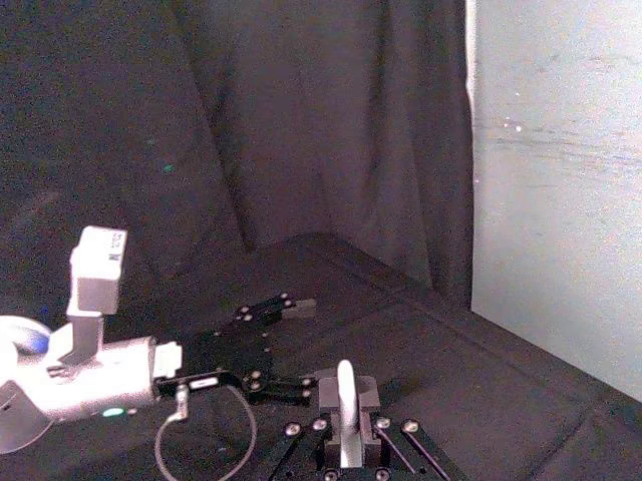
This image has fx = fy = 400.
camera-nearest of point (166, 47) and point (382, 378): point (382, 378)
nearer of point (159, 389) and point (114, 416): point (159, 389)
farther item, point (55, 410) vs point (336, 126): point (336, 126)
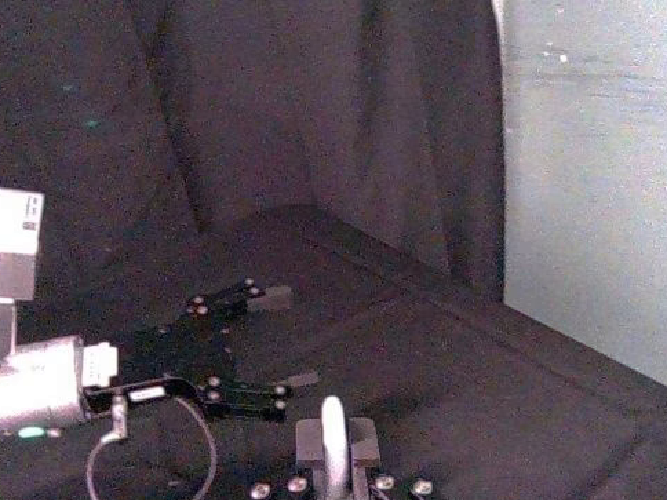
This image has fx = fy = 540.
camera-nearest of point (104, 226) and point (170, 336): point (170, 336)
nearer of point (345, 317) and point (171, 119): point (345, 317)
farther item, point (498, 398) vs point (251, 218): point (251, 218)
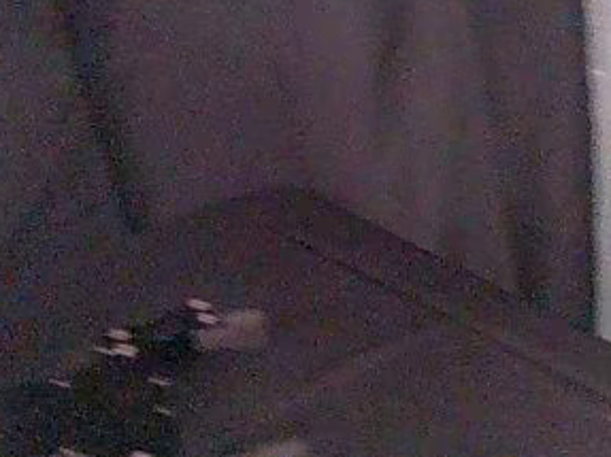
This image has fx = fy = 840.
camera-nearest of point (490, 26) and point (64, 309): point (64, 309)
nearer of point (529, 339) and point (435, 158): point (529, 339)
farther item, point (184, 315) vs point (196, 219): point (196, 219)
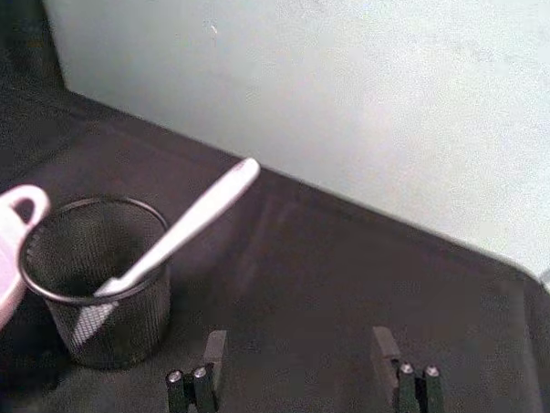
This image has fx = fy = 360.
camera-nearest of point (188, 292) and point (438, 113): point (188, 292)
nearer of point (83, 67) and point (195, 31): point (195, 31)
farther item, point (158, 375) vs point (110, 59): point (110, 59)
